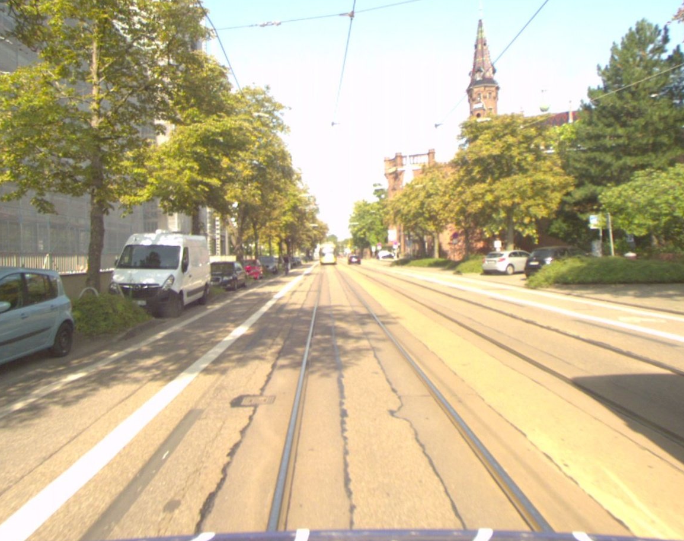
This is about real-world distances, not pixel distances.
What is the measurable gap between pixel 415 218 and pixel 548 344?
164ft

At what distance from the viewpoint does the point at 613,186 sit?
3354cm

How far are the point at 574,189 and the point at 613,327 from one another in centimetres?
2647

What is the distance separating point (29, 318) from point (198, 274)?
9.31 m

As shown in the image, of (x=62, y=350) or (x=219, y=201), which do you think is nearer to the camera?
(x=62, y=350)

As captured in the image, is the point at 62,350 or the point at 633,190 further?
the point at 633,190

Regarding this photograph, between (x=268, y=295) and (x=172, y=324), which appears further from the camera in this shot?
(x=268, y=295)

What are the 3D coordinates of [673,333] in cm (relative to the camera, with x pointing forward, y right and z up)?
(1047, 605, -115)

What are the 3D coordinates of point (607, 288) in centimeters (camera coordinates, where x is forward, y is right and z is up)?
(2031, 948, -64)

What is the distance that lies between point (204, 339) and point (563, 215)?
3214 cm

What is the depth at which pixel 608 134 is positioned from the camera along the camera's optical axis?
3360 cm

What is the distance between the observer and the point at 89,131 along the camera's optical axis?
1203 centimetres

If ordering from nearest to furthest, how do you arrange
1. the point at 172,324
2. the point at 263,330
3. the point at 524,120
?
the point at 263,330, the point at 172,324, the point at 524,120

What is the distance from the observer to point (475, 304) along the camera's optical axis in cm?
1631

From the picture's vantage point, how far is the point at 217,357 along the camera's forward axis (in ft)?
29.3

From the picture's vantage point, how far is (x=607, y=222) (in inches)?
1145

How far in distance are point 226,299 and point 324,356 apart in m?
13.7

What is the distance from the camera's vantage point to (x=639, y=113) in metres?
32.8

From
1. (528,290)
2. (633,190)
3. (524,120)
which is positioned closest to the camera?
(528,290)

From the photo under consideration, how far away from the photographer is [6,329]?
7325mm

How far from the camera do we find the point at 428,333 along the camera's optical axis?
10.7 meters

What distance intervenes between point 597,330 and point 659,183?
2506 centimetres

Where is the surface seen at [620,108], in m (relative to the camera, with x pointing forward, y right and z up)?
(32.46, 15.97, 9.40)
